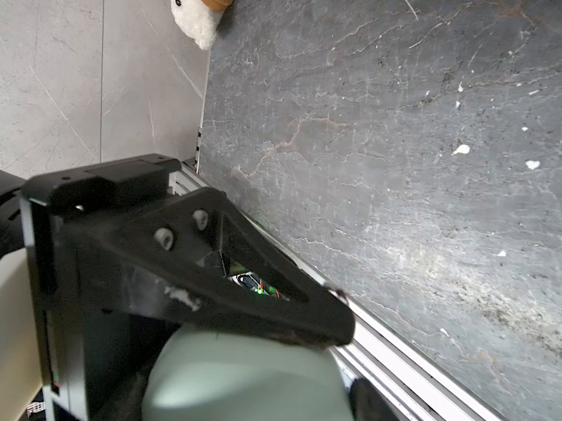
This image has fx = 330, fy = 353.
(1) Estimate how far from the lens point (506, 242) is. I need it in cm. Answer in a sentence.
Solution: The range from the camera to point (506, 242) is 29.6 cm.
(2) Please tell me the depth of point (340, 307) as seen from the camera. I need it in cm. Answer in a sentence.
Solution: Point (340, 307) has a depth from the camera of 10.3 cm.
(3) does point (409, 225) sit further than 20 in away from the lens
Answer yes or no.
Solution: No.
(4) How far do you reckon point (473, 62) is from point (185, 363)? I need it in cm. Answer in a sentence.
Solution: Measured point to point, point (473, 62) and point (185, 363) are 32.9 cm apart.
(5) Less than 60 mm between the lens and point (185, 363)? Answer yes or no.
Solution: No.
